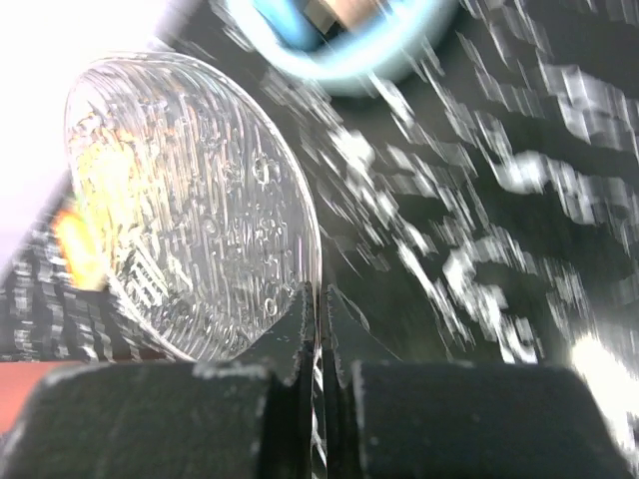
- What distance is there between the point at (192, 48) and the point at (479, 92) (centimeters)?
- Around 38.6 cm
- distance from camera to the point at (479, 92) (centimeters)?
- Around 29.8 cm
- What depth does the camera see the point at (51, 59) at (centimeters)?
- Around 49.0 cm
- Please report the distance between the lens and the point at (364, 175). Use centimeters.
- Around 34.1 cm
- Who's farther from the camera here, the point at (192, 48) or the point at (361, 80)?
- The point at (192, 48)
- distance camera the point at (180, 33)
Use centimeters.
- Around 52.9 cm
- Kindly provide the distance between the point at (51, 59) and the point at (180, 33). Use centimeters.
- Around 16.3 cm
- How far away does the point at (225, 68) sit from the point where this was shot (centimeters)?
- Around 46.6 cm
